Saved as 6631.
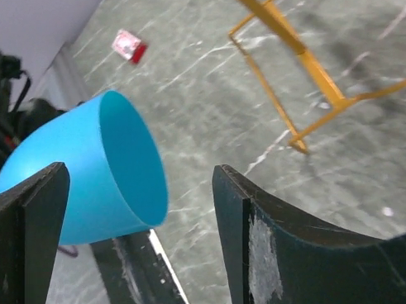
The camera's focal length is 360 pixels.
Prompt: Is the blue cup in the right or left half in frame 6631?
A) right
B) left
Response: B

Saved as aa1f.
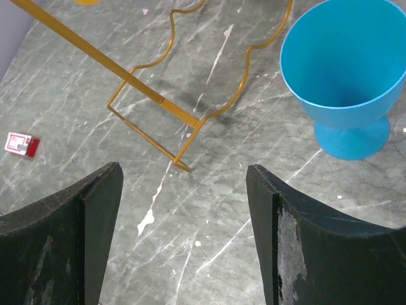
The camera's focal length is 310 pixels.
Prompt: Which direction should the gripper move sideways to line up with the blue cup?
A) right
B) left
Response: A

